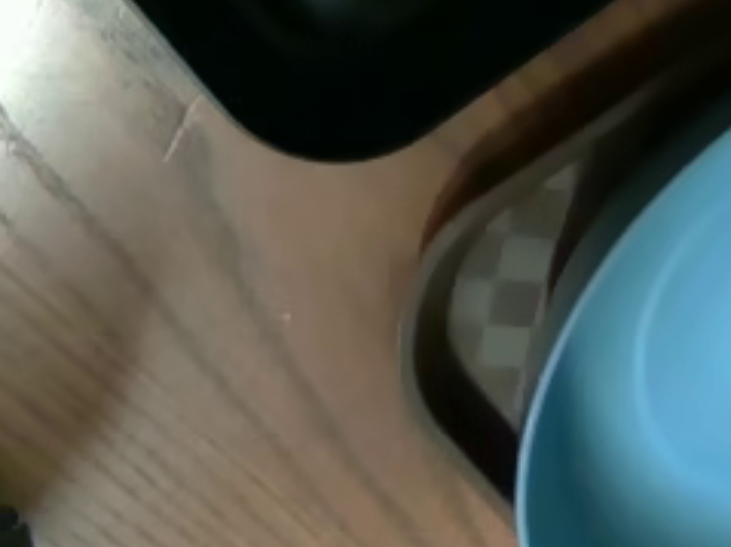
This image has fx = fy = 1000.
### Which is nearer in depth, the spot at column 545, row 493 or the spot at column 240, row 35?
The spot at column 240, row 35, it seems.

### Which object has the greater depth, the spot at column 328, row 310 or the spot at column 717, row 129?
The spot at column 328, row 310 is farther.

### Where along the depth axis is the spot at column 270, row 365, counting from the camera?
It's 24.9 centimeters away.

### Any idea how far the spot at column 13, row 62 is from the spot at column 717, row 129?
14.3 centimeters or so.

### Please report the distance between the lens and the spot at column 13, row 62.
21.0 centimeters or so.

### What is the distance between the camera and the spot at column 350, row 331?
Around 24.7 centimeters.

